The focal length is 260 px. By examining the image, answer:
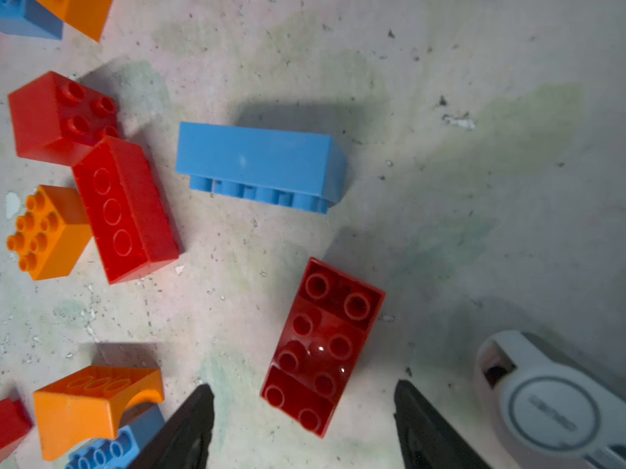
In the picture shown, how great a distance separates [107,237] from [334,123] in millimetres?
128

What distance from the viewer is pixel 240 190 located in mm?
106

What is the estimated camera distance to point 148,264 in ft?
0.404

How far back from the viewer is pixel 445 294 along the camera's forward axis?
10.9 cm

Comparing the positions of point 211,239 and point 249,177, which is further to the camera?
point 211,239

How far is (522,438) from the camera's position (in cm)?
8.2

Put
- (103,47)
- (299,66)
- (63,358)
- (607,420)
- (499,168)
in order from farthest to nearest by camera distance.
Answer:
(63,358) → (103,47) → (299,66) → (499,168) → (607,420)

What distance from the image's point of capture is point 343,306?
0.105 metres

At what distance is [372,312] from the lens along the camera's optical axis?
10.1 cm

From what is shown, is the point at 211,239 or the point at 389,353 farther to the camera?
the point at 211,239

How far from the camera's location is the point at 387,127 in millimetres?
113

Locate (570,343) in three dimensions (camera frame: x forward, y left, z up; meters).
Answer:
(0.098, -0.091, -0.036)

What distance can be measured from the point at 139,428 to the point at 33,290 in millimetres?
139

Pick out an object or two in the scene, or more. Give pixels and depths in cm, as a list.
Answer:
- white gadget (552,405): 7.9 cm
- blue brick (259,166): 9.6 cm
- red lego (320,349): 10.6 cm

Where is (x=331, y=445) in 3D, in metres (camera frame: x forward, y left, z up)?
(0.125, -0.009, -0.095)

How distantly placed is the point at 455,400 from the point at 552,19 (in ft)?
0.442

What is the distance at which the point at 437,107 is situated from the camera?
10.8 centimetres
